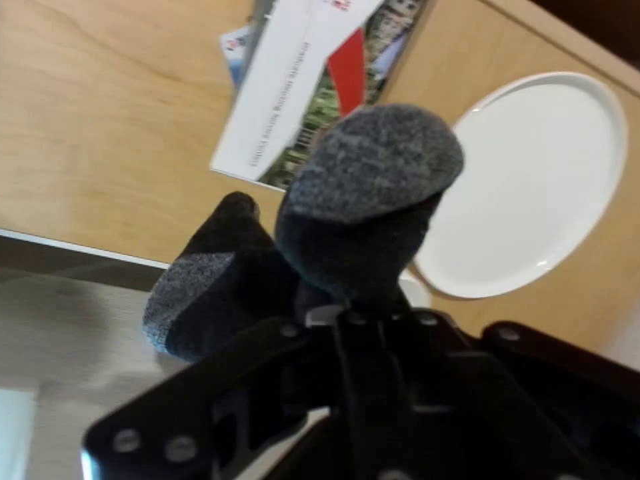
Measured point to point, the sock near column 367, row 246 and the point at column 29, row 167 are forty centimetres apart.
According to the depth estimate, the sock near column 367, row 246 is thirteen centimetres from the camera.
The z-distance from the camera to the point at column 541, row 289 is sixty-seven centimetres.
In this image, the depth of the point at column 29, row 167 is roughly forty-two centimetres.
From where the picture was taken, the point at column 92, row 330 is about fifty-six centimetres away.
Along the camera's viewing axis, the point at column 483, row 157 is fifty-four centimetres out.
